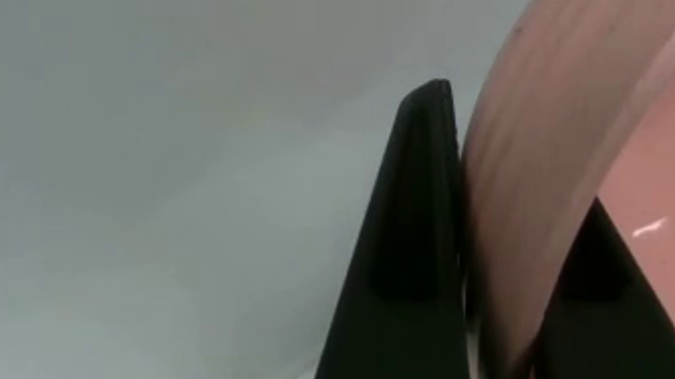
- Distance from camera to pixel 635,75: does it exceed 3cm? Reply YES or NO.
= YES
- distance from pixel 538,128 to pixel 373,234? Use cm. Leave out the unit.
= 2.4
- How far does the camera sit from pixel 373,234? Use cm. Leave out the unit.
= 8.4
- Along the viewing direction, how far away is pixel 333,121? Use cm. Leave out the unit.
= 22.3
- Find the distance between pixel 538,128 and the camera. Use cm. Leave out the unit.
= 7.7
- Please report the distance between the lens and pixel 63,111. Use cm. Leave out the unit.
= 15.6
